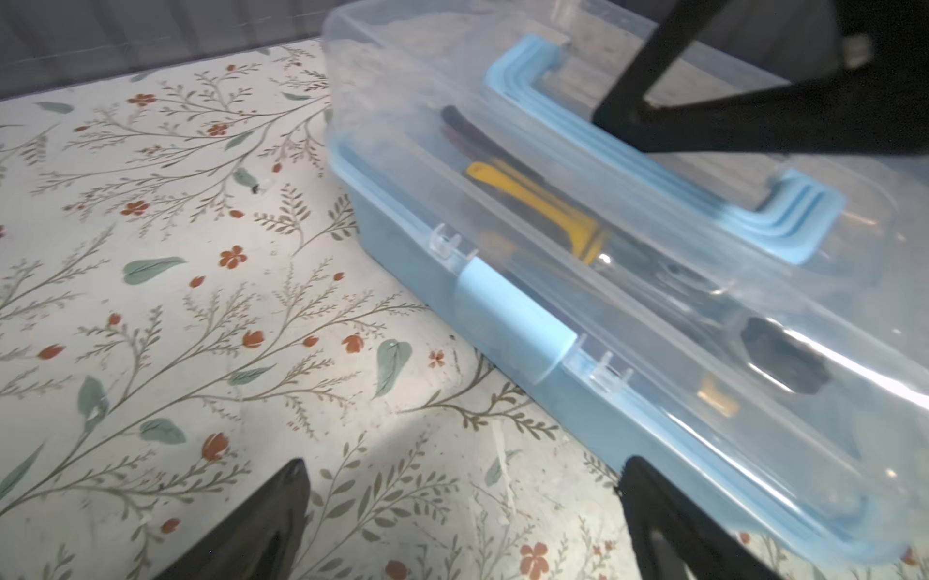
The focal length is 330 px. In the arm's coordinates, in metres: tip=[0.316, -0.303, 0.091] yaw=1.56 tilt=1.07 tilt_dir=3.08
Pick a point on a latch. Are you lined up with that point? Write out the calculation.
Latch: pixel (513, 322)
Spot straight below the gripper: (446, 501)
Gap right in the picture ≈ 0.019 m
Gap up in the picture ≈ 0.049 m
Picture right, in the arm's axes = (cos(yaw), sin(yaw)) = (cos(1.56), sin(1.56)) = (0.011, 1.000)
Picture up, in the arm's axes = (-sin(yaw), cos(yaw)) = (-1.000, 0.011)
Move = gap right × picture right + gap up × picture up = 0.019 × (0.011, 1.000) + 0.049 × (-1.000, 0.011) = (-0.049, 0.020) m
Target = tip + move = (0.316, -0.303) + (-0.049, 0.020) = (0.267, -0.283) m
Distance to move = √((-0.049)² + 0.020²) = 0.053 m
Lined up (within 0.02 m)? 0.053 ≥ 0.02, so no
